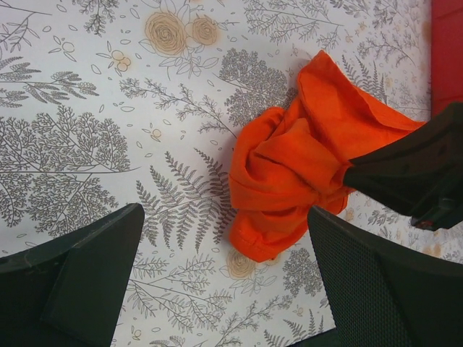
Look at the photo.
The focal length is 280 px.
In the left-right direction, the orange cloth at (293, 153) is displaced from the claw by 5.7 cm to the right.
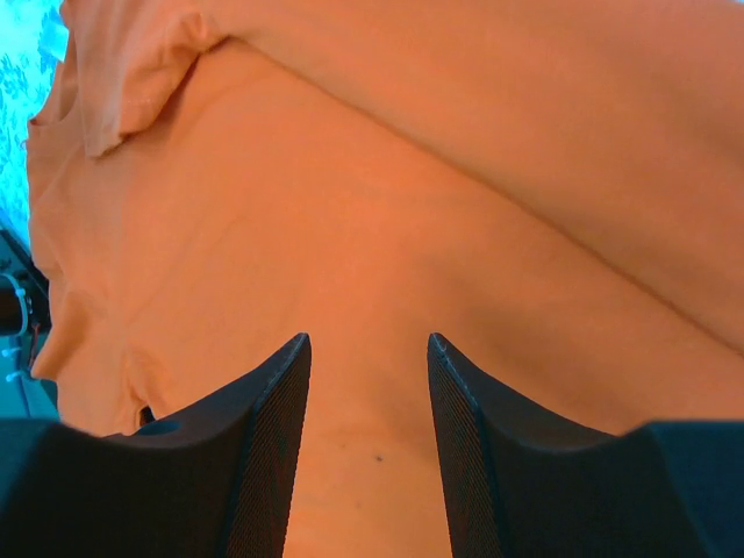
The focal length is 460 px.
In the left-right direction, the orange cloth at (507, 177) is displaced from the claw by 5.7 cm to the right.
